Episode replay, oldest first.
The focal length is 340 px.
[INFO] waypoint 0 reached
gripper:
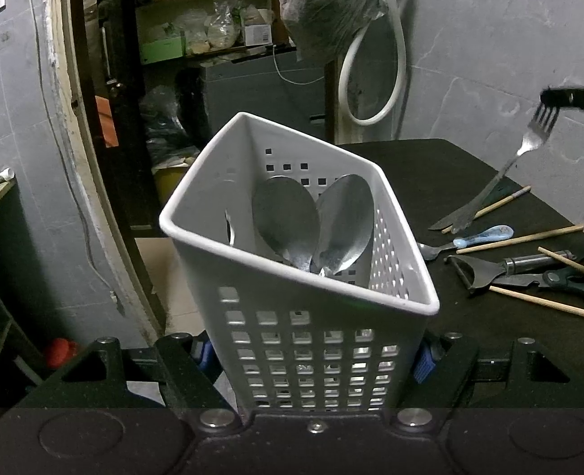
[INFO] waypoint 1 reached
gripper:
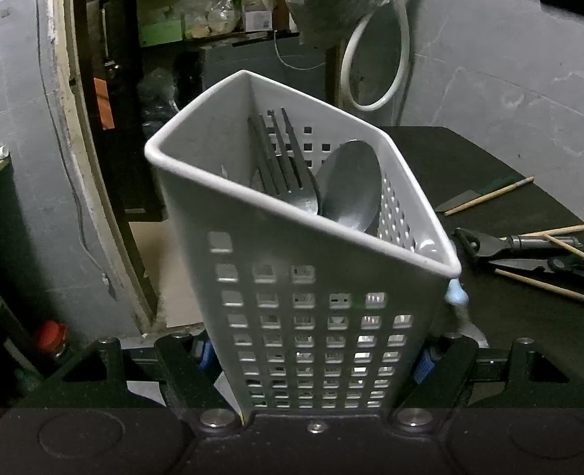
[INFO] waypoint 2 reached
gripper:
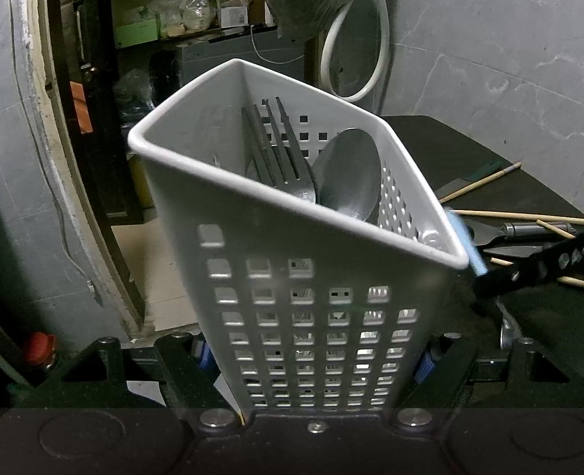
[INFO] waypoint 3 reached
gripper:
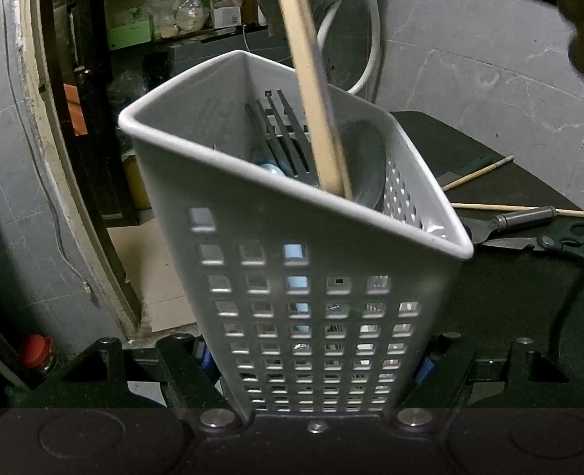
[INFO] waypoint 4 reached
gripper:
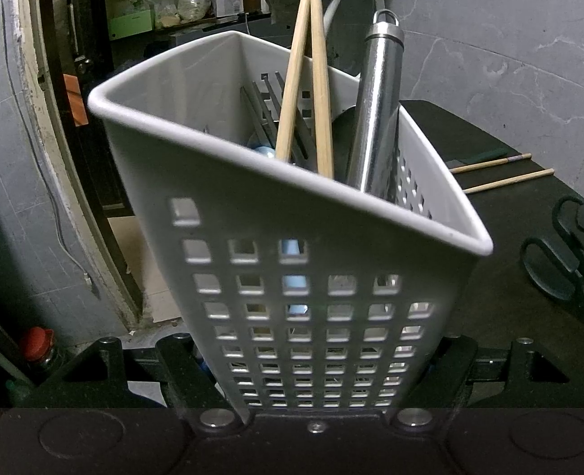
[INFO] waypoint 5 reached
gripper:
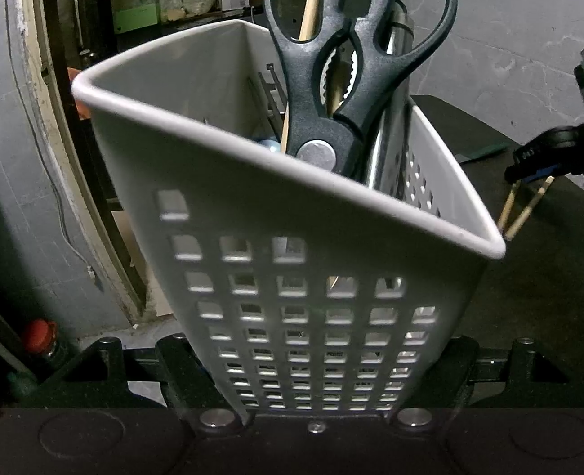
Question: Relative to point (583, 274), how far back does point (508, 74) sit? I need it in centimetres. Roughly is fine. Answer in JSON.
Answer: {"result_cm": 19}

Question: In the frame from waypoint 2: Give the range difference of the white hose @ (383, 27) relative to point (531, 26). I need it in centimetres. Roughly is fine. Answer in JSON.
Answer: {"result_cm": 30}

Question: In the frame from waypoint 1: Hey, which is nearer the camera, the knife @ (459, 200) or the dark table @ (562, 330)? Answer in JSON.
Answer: {"result": "dark table"}

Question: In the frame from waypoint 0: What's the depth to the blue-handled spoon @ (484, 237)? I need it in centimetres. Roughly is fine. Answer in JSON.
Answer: {"result_cm": 34}

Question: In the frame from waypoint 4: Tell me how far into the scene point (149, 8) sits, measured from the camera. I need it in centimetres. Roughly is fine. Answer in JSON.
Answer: {"result_cm": 149}

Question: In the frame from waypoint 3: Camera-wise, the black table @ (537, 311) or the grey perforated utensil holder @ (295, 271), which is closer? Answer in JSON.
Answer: {"result": "grey perforated utensil holder"}

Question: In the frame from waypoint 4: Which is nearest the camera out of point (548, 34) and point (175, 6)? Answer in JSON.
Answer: {"result": "point (548, 34)"}

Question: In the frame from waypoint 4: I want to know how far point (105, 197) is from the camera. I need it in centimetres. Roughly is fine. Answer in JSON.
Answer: {"result_cm": 160}

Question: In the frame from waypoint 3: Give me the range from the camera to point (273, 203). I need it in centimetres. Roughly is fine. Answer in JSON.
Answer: {"result_cm": 7}

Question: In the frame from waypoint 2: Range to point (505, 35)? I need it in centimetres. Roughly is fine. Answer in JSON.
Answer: {"result_cm": 39}

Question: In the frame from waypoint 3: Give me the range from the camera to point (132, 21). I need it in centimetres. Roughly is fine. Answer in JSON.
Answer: {"result_cm": 148}

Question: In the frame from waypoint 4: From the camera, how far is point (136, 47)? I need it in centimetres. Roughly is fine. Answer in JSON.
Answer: {"result_cm": 156}

